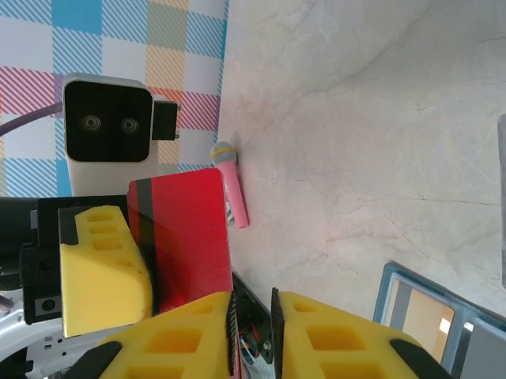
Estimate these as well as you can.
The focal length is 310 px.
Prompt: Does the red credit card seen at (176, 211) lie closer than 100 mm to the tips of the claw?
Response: Yes

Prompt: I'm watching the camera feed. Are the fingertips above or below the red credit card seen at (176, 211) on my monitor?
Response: Below

